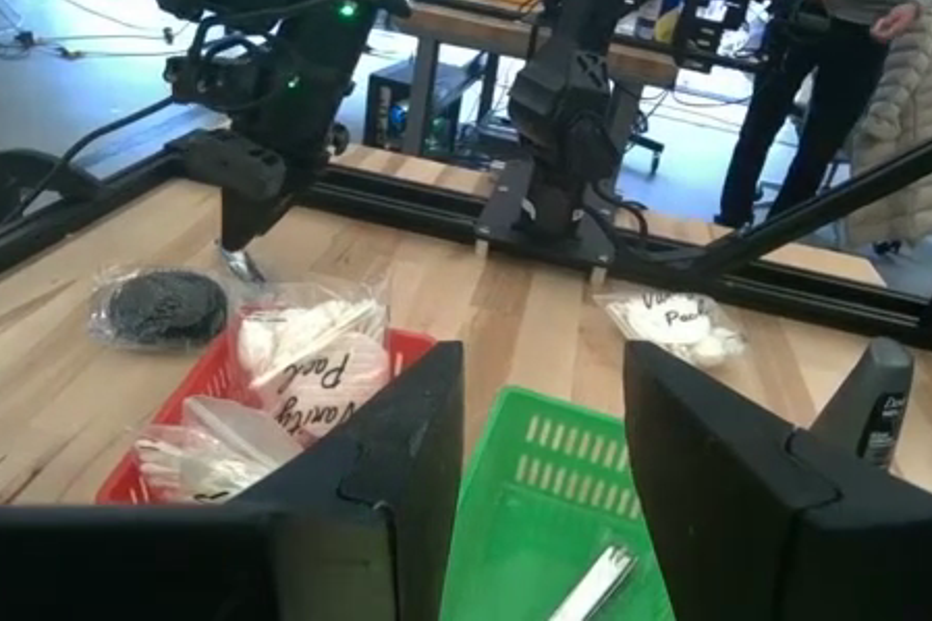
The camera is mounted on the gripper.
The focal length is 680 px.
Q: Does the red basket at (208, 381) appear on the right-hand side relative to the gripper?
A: Nope.
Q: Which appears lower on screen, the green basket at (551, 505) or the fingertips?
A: The green basket at (551, 505).
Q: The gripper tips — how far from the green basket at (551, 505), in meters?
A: 0.278 m.
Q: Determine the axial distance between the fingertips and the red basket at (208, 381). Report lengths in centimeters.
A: 18.9 cm.
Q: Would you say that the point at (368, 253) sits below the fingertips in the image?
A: Nope.
